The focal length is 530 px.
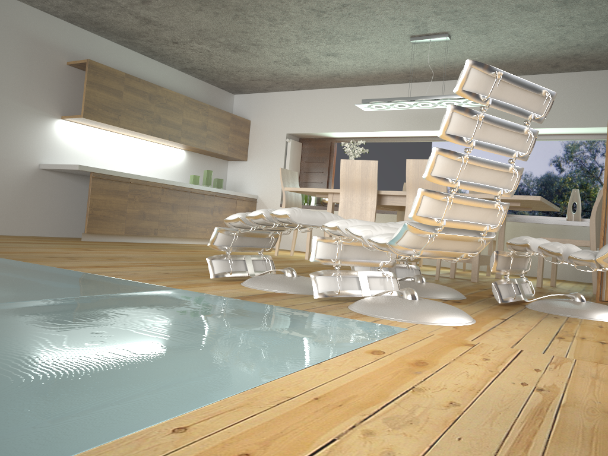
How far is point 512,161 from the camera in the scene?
2.12 meters

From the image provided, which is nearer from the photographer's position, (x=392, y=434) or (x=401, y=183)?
(x=392, y=434)

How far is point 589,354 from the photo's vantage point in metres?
1.72

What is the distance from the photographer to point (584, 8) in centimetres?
457

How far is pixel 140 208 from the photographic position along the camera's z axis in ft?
20.5

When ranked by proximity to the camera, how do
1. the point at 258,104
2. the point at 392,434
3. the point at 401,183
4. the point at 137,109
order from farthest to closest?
the point at 258,104
the point at 401,183
the point at 137,109
the point at 392,434

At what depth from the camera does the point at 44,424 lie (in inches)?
31.2

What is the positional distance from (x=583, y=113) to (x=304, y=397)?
6.24 meters

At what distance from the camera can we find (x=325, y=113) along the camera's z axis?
308 inches

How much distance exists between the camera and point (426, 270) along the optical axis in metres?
5.70

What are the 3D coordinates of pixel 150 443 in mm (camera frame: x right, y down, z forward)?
(-221, 334, 759)

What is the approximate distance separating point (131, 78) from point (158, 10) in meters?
1.19

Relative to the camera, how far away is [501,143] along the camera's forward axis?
205 centimetres

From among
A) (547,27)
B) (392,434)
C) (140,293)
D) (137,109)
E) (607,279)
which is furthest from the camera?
(137,109)

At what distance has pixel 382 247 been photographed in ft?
6.99

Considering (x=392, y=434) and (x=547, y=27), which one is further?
(x=547, y=27)

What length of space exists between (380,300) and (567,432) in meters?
1.31

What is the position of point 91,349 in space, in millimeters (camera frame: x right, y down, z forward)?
(-504, 325, 1248)

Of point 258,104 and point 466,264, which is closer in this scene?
point 466,264

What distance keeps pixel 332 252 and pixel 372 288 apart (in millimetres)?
297

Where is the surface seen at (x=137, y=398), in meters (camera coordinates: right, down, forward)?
(-0.30, 0.33, 0.94)

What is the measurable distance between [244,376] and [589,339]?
1.52 metres

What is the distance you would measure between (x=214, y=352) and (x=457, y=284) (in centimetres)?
321
